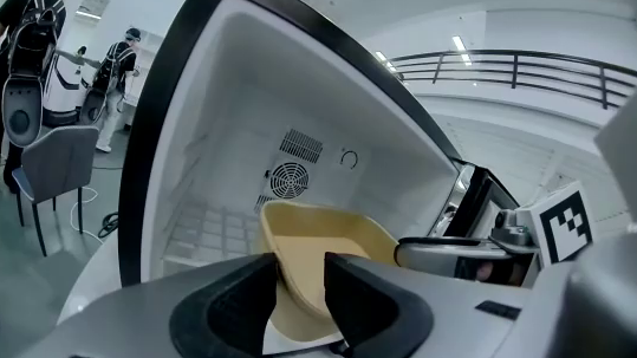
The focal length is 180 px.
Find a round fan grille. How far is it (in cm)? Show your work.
Position in the image: (288, 181)
Endpoints: (271, 180), (307, 180)
Size in pixels = 307 − 271 = 36 px
Physical size ≈ 7.6 cm
Distance from the camera = focal length × physical size ÷ size in pixels = 180 × 7.6 ÷ 36 = 38.0 cm
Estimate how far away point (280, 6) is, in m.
0.096
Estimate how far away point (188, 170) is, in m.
0.199
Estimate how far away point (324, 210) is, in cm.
18.7
